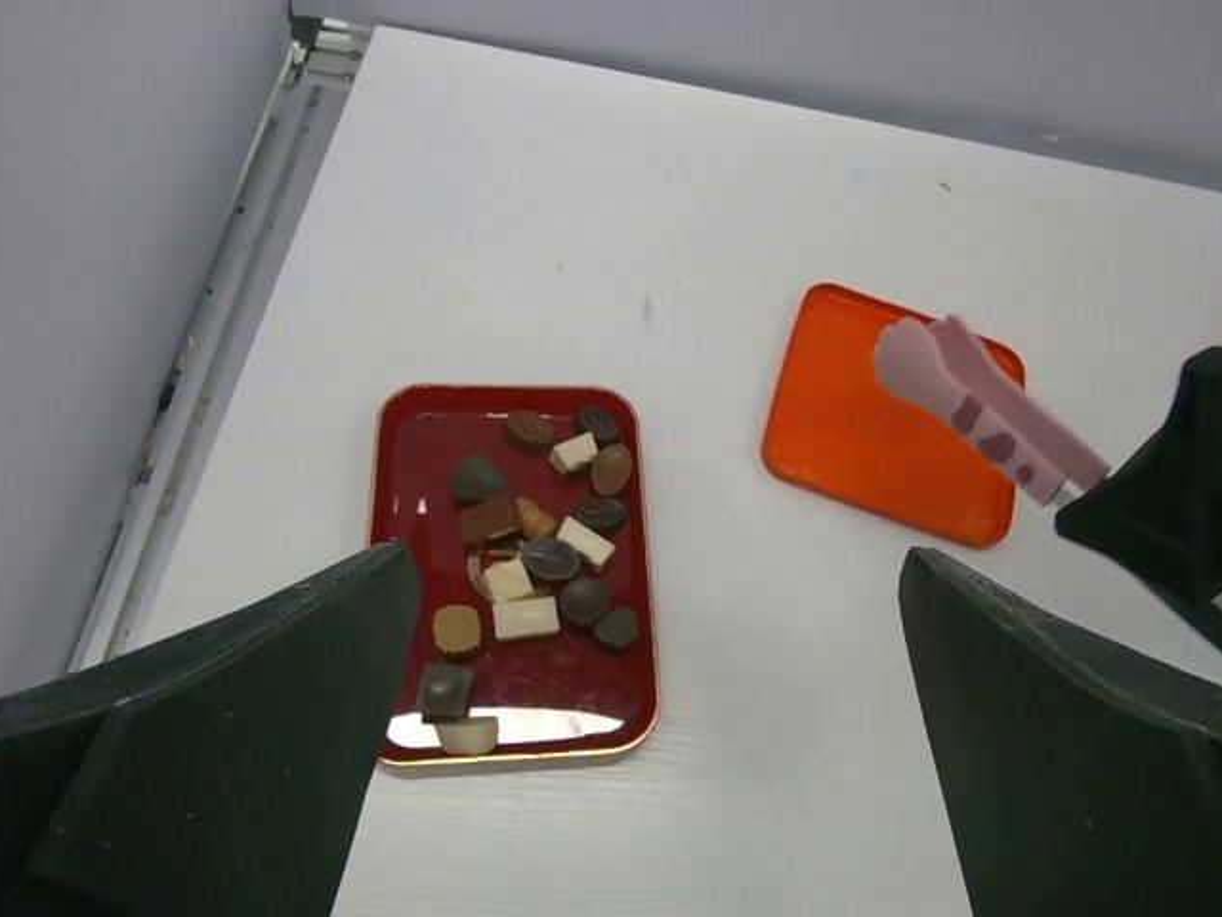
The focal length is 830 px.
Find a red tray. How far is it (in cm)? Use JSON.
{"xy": [554, 686], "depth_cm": 48.1}
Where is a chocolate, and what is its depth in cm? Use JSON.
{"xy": [548, 554], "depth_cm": 49.9}
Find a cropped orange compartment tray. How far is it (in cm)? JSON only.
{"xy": [858, 447], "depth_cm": 60.0}
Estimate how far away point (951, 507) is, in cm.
59.1
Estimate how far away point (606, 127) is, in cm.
71.2
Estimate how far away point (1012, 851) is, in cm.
9.8
